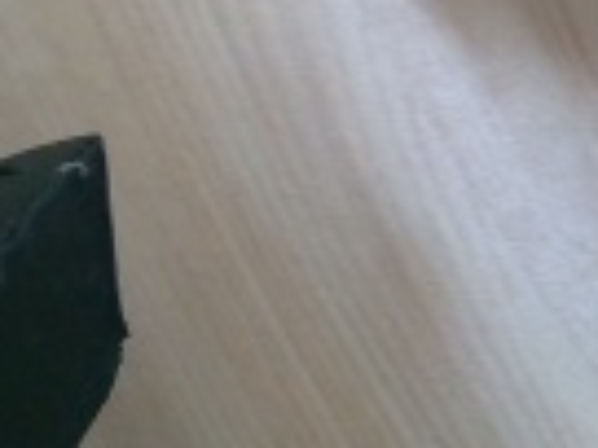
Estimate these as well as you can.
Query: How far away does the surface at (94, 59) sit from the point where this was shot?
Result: 0.200 m.
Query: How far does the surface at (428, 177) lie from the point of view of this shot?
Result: 0.201 m.
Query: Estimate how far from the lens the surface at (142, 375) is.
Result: 0.200 m.
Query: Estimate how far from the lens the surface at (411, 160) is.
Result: 0.201 m.
